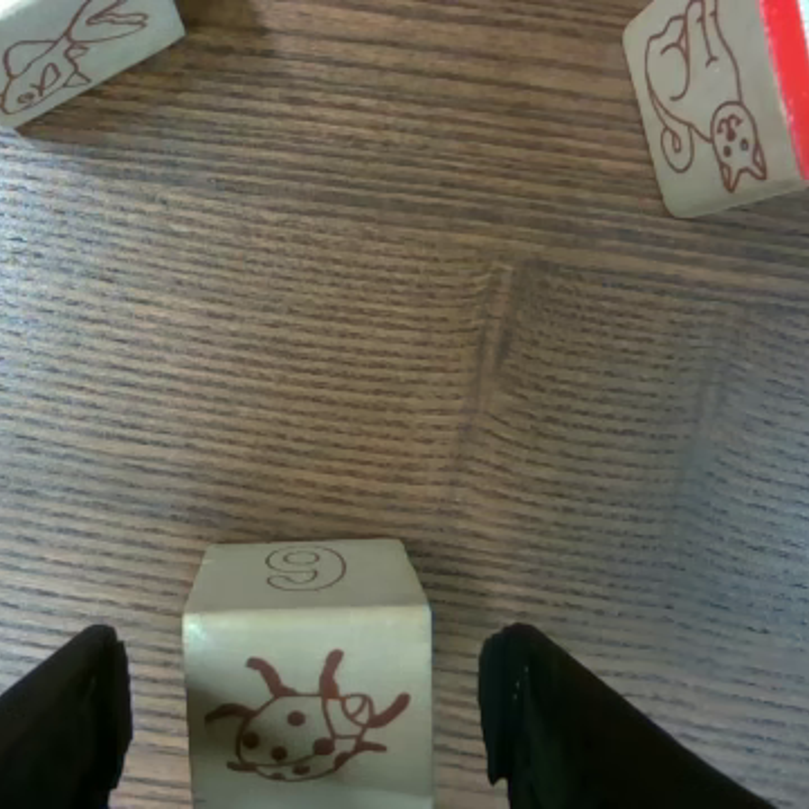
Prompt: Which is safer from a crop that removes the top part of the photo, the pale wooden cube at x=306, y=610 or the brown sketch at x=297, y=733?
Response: the brown sketch

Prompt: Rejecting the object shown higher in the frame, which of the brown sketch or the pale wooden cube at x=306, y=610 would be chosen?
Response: the brown sketch

